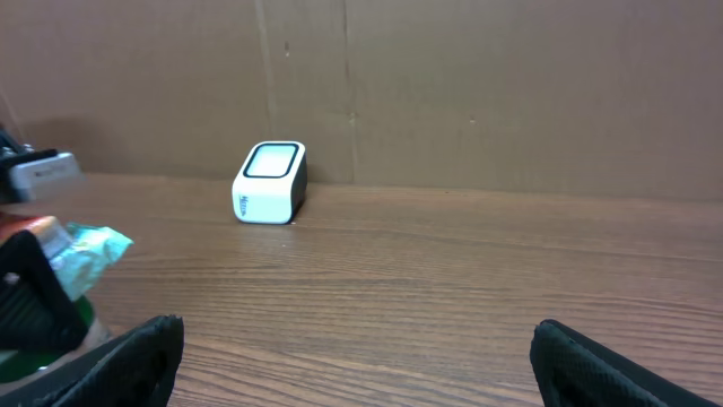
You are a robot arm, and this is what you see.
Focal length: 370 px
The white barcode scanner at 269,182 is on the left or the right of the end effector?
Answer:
left
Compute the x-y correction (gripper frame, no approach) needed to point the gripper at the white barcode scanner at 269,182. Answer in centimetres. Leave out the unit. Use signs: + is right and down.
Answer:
[-12.7, 11.7]
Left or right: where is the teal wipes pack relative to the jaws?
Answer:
left
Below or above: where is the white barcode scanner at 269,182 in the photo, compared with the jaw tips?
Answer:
above
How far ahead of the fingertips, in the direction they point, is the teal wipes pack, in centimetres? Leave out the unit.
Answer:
13.7
